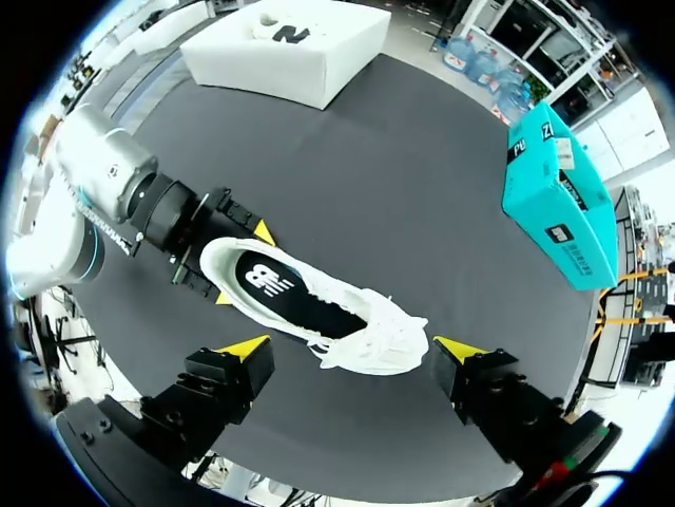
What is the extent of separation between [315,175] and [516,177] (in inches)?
15.49

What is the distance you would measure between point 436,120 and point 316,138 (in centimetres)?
25.2

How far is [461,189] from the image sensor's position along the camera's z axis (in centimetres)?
35.7

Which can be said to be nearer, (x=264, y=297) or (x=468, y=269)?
(x=264, y=297)

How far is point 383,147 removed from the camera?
1.132 ft

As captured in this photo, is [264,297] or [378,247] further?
[378,247]

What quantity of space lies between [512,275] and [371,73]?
1.730 feet

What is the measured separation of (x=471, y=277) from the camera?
0.338 m

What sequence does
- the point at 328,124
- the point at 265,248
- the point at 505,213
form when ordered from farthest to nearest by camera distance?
the point at 505,213
the point at 328,124
the point at 265,248

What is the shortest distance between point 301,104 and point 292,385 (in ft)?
1.582

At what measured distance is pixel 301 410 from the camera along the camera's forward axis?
0.275 meters

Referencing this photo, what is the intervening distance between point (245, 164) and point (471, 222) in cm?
40.2

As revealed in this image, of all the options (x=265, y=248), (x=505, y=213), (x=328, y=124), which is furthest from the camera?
(x=505, y=213)

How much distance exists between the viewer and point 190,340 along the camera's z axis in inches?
10.40

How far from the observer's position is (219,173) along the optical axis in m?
0.302

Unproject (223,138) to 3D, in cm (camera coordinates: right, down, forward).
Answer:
(-23.8, -22.1, 30.9)

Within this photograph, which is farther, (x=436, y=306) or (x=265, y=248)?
(x=436, y=306)

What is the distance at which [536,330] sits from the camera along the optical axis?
351 millimetres

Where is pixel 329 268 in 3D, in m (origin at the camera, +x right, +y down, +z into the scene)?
(-0.033, 0.012, 0.308)

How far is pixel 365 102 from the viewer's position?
0.354m

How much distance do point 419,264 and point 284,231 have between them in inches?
8.11

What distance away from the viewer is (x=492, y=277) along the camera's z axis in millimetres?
345

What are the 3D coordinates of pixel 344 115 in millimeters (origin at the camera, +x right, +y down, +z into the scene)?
(-17, -264, 344)
